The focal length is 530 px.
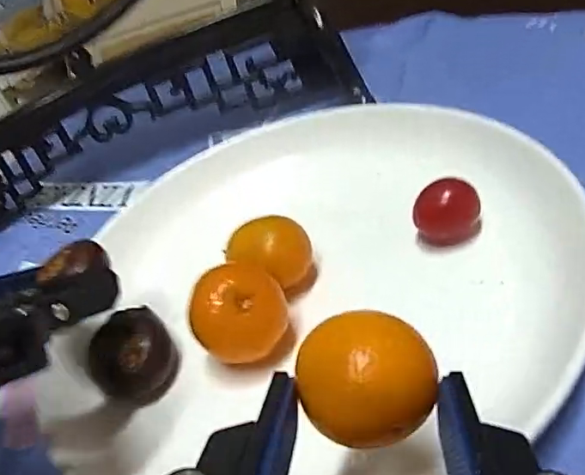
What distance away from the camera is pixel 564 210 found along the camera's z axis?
19.6 centimetres

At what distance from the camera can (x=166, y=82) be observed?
1.258ft

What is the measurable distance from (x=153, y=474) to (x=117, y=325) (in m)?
0.071

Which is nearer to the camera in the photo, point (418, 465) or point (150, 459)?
point (418, 465)

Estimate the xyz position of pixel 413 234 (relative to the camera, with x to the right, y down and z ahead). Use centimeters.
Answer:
(5.8, -0.2, 24.9)

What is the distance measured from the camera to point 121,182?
0.416 metres

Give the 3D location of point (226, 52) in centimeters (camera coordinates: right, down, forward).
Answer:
(-5.2, -13.7, 37.6)

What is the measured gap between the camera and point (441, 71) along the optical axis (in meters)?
0.381

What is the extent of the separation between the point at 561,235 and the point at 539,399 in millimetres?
81

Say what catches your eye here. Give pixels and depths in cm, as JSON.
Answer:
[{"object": "dark brown fruit", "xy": [134, 355], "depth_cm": 21.7}, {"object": "orange", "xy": [368, 378], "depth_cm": 11.0}, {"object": "red cherry tomato", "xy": [445, 210], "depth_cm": 22.4}]

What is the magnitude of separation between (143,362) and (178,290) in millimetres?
64

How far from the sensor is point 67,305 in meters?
0.183

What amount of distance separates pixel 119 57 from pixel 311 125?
0.167 meters

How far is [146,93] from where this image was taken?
392 mm

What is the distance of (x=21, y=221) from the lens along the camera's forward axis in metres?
0.427

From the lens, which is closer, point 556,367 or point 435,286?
point 556,367

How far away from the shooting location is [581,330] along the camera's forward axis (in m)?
0.146

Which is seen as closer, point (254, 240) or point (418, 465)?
point (418, 465)
